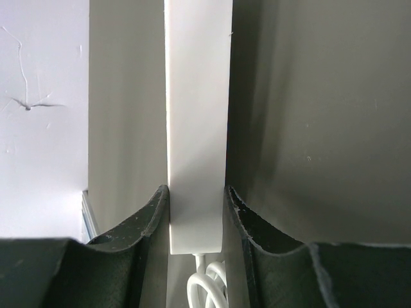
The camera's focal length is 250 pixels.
Question: Find: distance between gripper tips and the flat white plastic plug @ <198, 97>.
1) 223 mm 2) 111 mm 3) 55 mm
Answer: 3)

